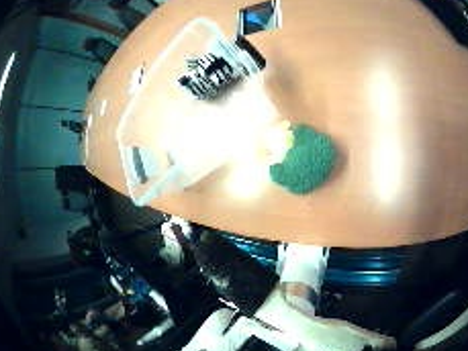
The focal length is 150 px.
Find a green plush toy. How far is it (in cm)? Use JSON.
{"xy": [305, 168], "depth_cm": 25.1}
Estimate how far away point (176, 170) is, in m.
0.274
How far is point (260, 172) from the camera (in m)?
0.383
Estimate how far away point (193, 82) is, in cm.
34.7
